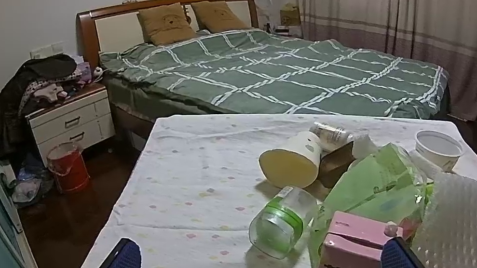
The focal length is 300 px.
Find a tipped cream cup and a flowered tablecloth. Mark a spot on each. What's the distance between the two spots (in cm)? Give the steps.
Tipped cream cup: at (292, 159), depth ~ 39.4 cm
Flowered tablecloth: at (188, 209), depth ~ 38.1 cm
Gap across the image ~ 15.2 cm
Depth gap = 39.4 - 38.1 = 1.3 cm
Total distance = sqrt(gap across the image**2 + depth gap**2) = sqrt(15.2**2 + 1.3**2) = 15.3 cm
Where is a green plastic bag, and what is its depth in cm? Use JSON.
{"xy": [376, 190], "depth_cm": 26.6}
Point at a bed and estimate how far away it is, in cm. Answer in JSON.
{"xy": [275, 74], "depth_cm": 158.6}
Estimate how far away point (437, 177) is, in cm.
22.6
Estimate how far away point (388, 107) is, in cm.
108.3
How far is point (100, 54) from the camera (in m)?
1.89
